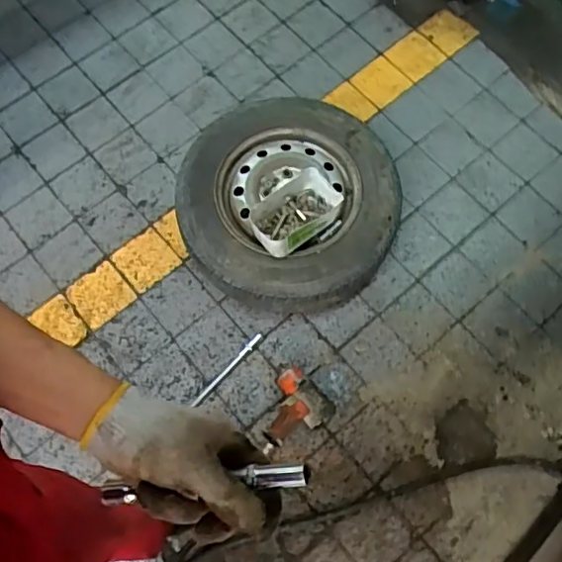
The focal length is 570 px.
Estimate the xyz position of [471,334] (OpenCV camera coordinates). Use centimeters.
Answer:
(51.5, 14.6, 153.1)

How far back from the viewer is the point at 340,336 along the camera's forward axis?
60.32 inches

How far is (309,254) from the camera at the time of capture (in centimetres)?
144.3

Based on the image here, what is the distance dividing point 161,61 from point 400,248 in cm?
98.7

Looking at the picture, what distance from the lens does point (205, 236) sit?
1.411m

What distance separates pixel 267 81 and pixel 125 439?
63.44 inches

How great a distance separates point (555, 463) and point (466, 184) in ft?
2.606

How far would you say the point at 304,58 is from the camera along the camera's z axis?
1.816 metres

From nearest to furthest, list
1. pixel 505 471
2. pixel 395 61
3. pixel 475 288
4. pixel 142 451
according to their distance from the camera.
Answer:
pixel 142 451
pixel 505 471
pixel 475 288
pixel 395 61

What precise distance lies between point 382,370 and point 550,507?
498 mm

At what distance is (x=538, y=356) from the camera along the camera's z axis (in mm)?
1508

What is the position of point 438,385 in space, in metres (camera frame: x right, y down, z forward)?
(0.416, 0.275, 1.492)

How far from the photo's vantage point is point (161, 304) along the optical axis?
156.5 centimetres

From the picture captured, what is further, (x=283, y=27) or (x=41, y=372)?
(x=283, y=27)

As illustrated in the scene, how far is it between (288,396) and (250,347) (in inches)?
7.04

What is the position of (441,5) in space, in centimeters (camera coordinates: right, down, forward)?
(57.4, -98.4, 201.9)

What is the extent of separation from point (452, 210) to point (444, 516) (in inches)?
32.85

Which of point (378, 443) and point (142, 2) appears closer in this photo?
point (378, 443)

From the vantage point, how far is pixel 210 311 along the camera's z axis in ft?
5.133

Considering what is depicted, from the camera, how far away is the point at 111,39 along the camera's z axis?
1.857 meters

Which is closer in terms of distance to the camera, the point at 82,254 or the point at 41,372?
the point at 41,372

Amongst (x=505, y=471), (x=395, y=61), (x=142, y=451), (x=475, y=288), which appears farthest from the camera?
(x=395, y=61)

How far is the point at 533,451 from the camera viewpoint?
140.6 cm
